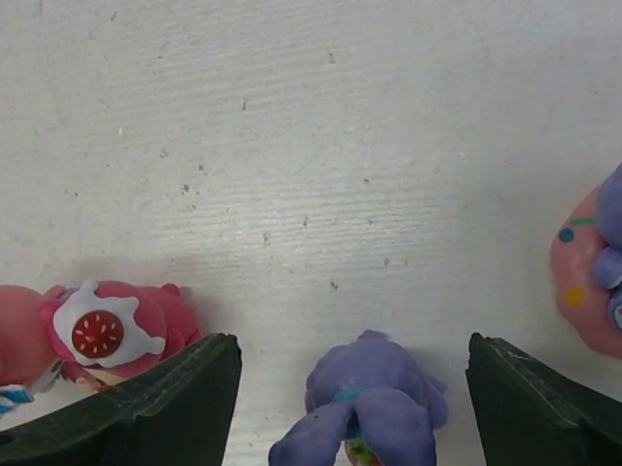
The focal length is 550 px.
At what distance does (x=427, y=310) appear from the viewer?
191mm

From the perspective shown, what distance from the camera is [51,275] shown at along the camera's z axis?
231 mm

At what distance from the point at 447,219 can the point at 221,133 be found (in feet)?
0.310

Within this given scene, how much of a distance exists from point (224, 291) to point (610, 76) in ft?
0.528

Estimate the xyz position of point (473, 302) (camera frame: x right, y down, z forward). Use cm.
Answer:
(5.7, 2.4, 18.7)

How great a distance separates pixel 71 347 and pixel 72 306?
0.012 meters

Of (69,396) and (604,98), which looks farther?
(69,396)

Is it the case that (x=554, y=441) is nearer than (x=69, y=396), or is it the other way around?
(x=554, y=441)

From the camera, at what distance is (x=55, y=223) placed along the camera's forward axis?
233 mm

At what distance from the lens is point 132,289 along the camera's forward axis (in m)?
0.181

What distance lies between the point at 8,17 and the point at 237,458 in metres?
0.213

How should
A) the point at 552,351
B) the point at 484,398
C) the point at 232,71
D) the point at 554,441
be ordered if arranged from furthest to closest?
the point at 232,71 > the point at 552,351 > the point at 484,398 > the point at 554,441

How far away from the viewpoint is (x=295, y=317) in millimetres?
203

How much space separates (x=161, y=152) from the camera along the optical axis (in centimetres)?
22.6

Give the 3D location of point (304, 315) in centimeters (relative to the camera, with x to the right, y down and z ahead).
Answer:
(-0.2, 3.1, 20.2)

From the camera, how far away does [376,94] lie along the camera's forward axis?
20.6cm

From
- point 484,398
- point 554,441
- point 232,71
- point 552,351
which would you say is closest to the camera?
point 554,441

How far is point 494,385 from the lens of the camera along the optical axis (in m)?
0.122

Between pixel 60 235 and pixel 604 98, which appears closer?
pixel 604 98

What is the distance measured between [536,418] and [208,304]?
144 millimetres

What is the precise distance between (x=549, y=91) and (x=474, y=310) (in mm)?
83

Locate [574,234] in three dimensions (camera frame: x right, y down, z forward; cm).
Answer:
(8.3, 0.0, 16.6)

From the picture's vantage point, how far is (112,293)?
172 millimetres
